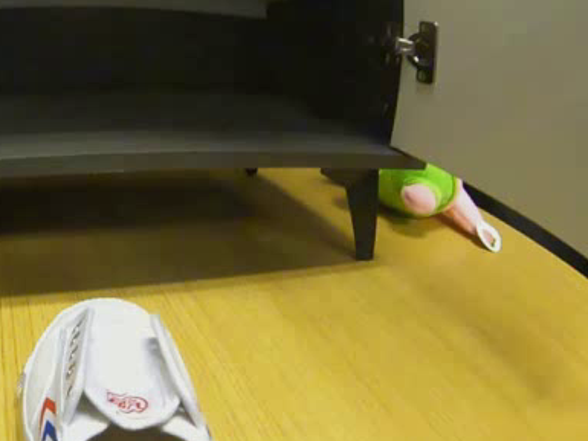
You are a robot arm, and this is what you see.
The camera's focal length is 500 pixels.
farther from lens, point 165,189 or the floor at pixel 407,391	Point 165,189
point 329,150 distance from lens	39.6cm
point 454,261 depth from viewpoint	51.5cm
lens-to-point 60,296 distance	31.6cm
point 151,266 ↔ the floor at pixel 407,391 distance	22.7cm
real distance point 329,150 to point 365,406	21.6cm
